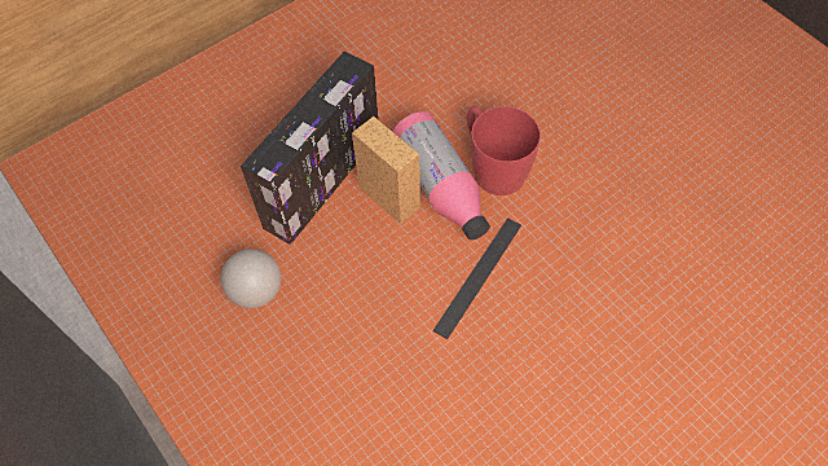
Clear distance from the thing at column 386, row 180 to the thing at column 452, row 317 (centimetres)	10
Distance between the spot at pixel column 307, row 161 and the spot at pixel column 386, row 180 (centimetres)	9
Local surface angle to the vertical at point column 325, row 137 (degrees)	0
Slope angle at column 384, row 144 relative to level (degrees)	0
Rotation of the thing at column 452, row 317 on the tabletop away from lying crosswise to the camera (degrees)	58
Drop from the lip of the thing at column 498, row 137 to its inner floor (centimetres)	8
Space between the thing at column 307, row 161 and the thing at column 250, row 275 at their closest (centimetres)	4
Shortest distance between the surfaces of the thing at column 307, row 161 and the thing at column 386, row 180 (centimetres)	2
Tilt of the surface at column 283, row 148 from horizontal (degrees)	0
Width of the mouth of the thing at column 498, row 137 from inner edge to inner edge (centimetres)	8
